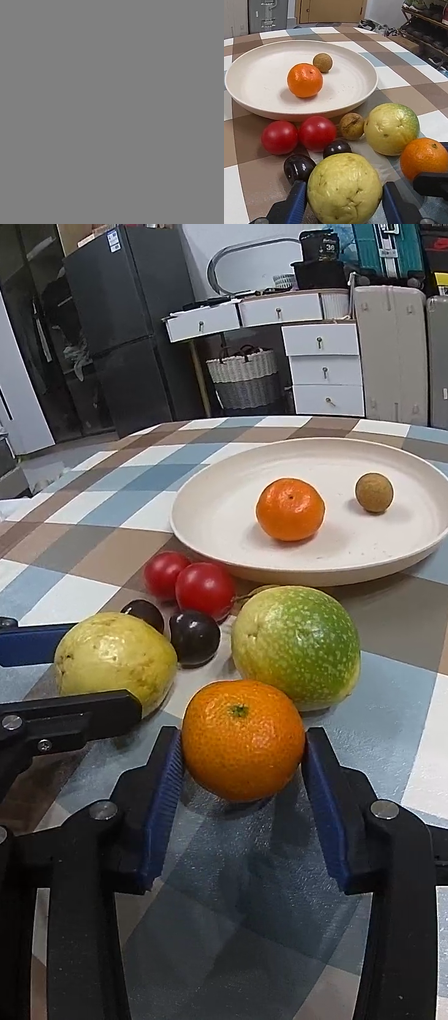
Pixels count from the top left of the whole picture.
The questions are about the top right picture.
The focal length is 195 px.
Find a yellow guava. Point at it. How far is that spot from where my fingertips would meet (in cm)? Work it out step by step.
Where the fingertips would meet: pixel (343, 185), depth ≈ 13.1 cm
Yellow guava: pixel (344, 199), depth ≈ 9.9 cm
Ahead = object depth - fingertip depth = 9.9 - 13.1 = -3.2 cm
Right of the fingertips ≈ 0.1 cm
Down from the fingertips ≈ 0.0 cm
Straight-line distance = sqrt(ahead^2 + right^2 + down^2) = sqrt((-3.2)^2 + 0.1^2 + 0.0^2) = 3.2 cm
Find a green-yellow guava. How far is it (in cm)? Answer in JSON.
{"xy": [390, 128], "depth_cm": 15.0}
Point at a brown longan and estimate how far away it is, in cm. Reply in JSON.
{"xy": [323, 63], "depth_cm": 25.8}
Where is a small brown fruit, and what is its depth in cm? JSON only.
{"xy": [350, 126], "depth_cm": 17.6}
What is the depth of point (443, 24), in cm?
119.4
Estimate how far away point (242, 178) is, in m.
0.144
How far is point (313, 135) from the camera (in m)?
0.157
